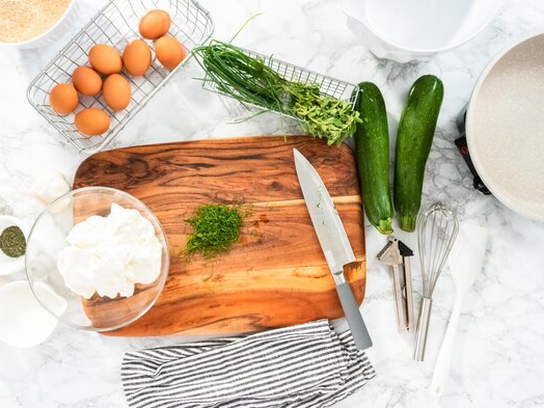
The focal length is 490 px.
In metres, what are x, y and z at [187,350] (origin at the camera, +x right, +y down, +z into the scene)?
(-0.19, 0.33, 1.10)

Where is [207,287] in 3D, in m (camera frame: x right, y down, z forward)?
(-0.14, 0.18, 1.07)

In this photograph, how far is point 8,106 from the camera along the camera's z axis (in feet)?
3.63

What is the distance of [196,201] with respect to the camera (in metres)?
1.08

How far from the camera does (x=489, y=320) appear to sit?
1.15 metres

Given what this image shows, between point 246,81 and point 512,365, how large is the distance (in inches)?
35.4

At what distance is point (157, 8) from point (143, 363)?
31.1 inches

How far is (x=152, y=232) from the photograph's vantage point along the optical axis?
999 millimetres

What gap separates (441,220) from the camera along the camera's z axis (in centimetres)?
113

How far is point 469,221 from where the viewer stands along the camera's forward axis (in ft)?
3.72

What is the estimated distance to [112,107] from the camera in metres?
1.02

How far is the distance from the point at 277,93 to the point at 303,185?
0.20m

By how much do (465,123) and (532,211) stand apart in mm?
231

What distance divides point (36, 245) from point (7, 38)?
0.43 metres

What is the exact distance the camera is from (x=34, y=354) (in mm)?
1136

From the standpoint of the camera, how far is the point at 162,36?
3.33ft

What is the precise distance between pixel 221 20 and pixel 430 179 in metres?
0.60

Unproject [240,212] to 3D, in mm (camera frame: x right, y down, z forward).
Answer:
(-70, 18, 1073)
